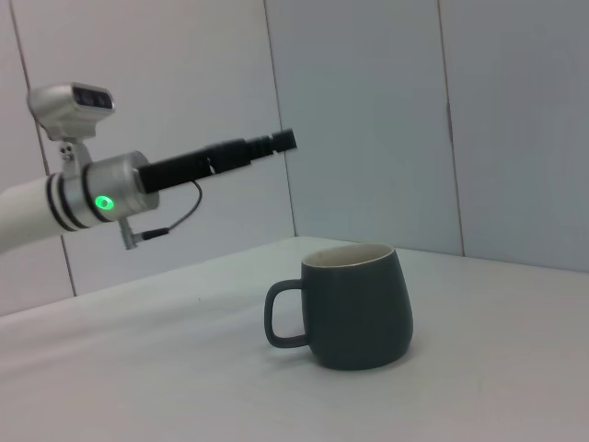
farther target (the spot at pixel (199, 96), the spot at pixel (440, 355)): the spot at pixel (199, 96)
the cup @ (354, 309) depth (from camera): 18.1 in
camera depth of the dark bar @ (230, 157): 20.7 in
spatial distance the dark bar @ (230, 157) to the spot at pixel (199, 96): 17.3 in
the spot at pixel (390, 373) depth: 17.7 in
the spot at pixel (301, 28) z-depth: 35.7 in
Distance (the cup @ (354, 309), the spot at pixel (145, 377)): 8.1 in
